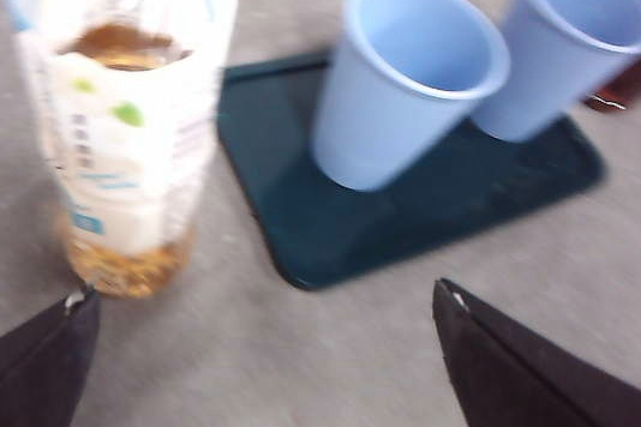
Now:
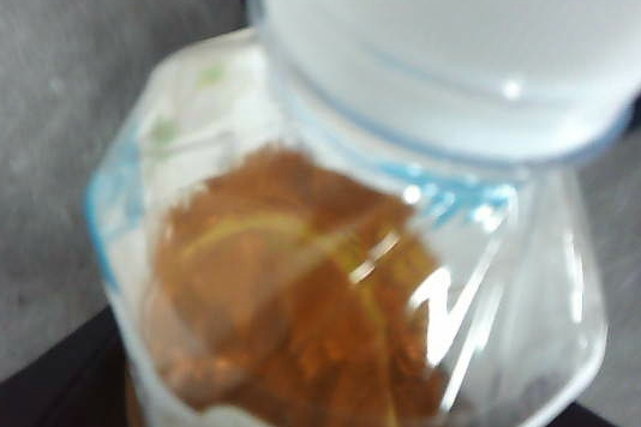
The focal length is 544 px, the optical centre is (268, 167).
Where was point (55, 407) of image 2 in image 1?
on the gripper
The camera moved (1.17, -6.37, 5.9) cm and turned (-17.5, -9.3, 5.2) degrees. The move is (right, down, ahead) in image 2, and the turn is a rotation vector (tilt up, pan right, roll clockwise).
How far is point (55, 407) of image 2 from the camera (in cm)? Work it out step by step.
Same point in image 1: it moves with the camera, so can't triangulate
Depth ≈ 7.8 cm
